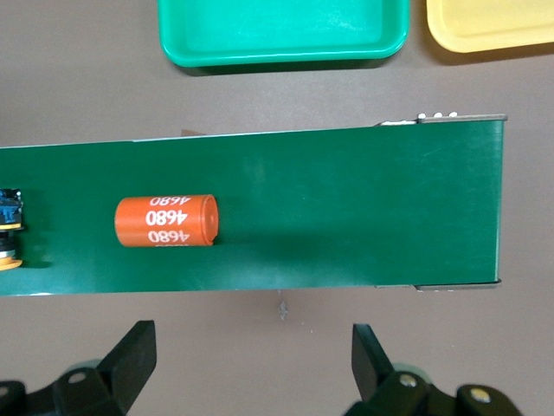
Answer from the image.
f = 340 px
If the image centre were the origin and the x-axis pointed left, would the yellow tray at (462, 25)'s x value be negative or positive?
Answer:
negative
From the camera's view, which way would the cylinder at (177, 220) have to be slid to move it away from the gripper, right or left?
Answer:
left
